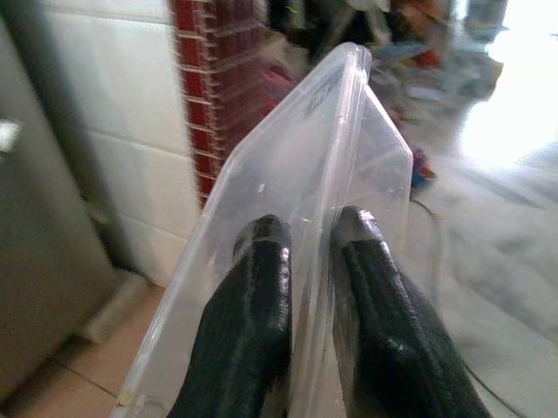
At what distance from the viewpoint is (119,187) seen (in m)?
0.82

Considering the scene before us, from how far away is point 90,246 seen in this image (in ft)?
2.67

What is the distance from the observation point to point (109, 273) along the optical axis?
867 mm

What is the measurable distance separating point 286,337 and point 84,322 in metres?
0.94

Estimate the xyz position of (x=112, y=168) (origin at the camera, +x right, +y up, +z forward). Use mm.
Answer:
(-369, 78, 784)

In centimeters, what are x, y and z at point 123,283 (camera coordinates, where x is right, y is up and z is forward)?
(-40.4, -20.7, 91.5)

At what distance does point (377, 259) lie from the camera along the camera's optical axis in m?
0.07

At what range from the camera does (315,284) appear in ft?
0.28

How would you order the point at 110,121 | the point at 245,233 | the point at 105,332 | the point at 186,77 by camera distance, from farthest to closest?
the point at 105,332 > the point at 110,121 > the point at 186,77 > the point at 245,233

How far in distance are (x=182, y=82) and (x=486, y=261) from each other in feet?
3.13

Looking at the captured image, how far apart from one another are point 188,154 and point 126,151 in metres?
0.17

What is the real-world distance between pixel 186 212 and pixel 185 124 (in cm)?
22.4

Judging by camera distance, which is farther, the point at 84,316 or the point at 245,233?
the point at 84,316

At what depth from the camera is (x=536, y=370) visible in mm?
798

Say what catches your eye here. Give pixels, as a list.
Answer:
- clear flat plastic container (287, 201)

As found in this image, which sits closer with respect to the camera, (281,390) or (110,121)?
(281,390)

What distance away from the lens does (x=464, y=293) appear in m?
0.94

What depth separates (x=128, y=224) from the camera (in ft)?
2.88
